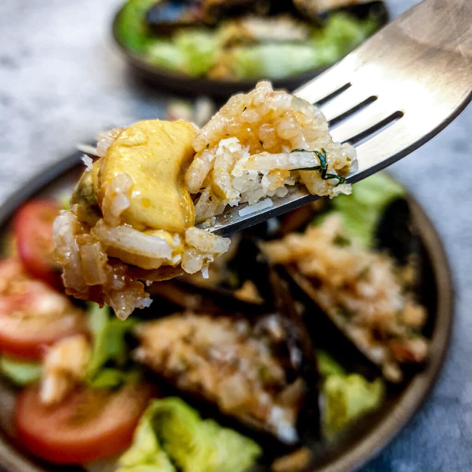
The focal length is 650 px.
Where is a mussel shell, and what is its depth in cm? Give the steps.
Position in the image: (255, 314)
Opposite edges: (177, 278), (319, 433)
Span in pixels = √((319 − 177)² + (433 − 278)²) = 210 px
Actual span ≈ 7.2 cm
Depth = focal length × actual span / span in pixels = 650 × 7.2 / 210 = 22.3 cm
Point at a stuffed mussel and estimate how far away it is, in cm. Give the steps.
Position in the image: (362, 273)
Opposite edges: (334, 201), (402, 378)
Span in pixels = √((402 − 334)² + (378 − 201)²) = 190 px
Actual span ≈ 7.0 cm
Depth = focal length × actual span / span in pixels = 650 × 7.0 / 190 = 23.9 cm
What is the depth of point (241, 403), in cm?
21.2
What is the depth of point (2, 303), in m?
0.235
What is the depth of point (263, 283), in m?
0.229
